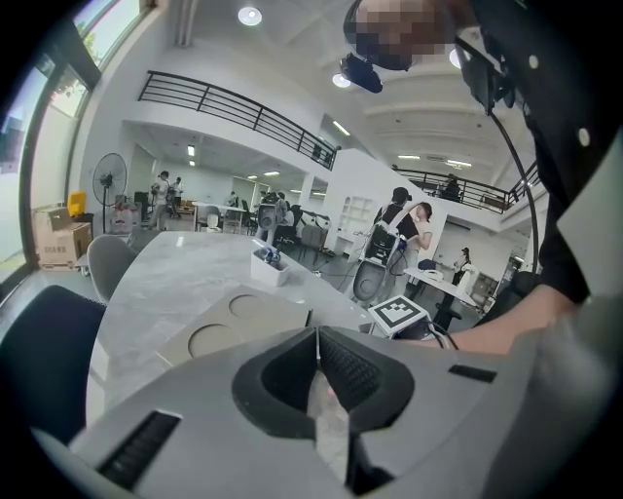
What depth does the camera see pixel (296, 158) at in feet?
13.1
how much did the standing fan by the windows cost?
i can't tell what the fan cost from a photo.
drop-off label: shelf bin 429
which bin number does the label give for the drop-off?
the label says shelf bin 429.
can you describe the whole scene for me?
it's a big bright indoor space with white walls, tall windows on the left and an upper level with dark railings. a light grey table sits in front with a gripper close to the camera, and a person in dark clothes leans in from the right. several other people are standing around in the background.
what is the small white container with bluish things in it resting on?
it's resting on the light grey table.
